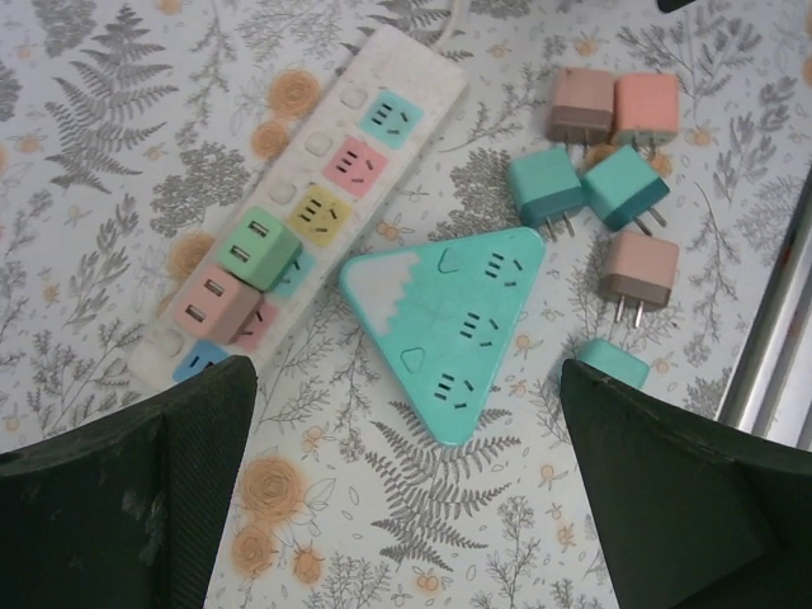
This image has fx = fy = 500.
- Suppose two grippers wait at opposite side edges of the image. Which one, right or left, has the shorter reach to the pink plug at (212, 305)?
- left
- Suppose the lens faces north horizontally: is the green plug at (258, 248) more to the west or east of the image centre?
- west
